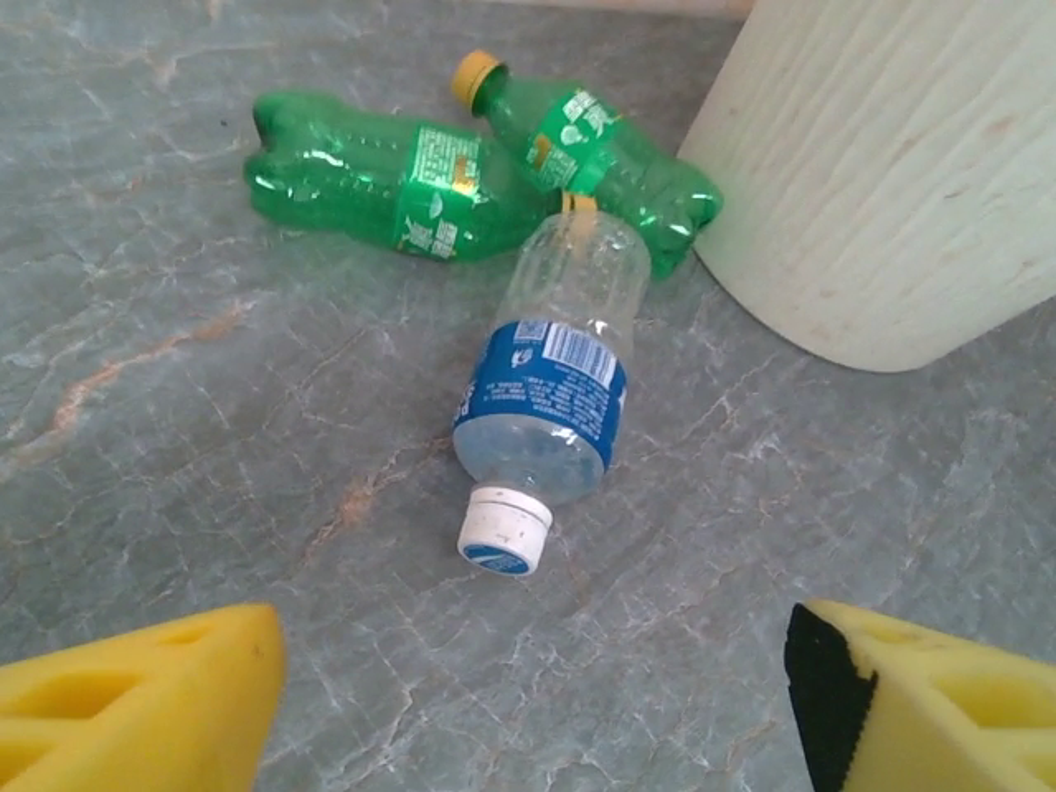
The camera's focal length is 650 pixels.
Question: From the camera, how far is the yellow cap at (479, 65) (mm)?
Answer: 352 millimeters or so.

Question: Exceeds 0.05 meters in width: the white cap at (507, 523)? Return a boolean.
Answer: false

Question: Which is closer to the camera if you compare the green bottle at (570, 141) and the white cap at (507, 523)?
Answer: The white cap is nearer the lens.

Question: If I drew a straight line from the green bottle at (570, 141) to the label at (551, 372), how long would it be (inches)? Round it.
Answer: 6 inches or so.

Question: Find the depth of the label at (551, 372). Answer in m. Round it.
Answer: The label at (551, 372) sits about 0.24 meters away.

